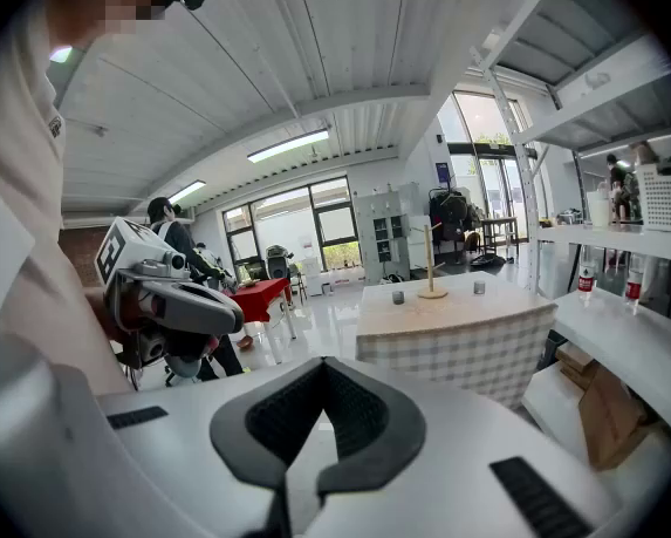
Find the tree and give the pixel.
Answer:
(432,265)

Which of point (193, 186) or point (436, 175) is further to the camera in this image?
point (436, 175)

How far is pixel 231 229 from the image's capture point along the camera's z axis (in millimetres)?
4473

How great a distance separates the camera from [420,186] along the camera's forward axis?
3516 mm

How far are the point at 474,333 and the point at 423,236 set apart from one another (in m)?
3.069

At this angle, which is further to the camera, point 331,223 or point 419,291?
point 331,223

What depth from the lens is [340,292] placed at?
3.824 meters

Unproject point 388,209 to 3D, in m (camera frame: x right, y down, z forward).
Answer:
(1.029, -1.165, 3.304)

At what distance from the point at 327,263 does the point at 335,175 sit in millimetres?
2091

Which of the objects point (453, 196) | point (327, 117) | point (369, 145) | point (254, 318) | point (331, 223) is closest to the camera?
point (254, 318)

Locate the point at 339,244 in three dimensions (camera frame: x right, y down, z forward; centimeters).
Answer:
(8.6, -59.7, 425.4)

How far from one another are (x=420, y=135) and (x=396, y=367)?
3.407m

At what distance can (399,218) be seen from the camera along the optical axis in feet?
10.864

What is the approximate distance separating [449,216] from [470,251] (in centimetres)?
130.3

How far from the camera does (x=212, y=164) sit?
2.481 m

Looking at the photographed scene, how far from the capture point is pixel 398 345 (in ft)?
1.857

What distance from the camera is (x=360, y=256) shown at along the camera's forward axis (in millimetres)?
4231

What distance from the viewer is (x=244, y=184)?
377.7 centimetres
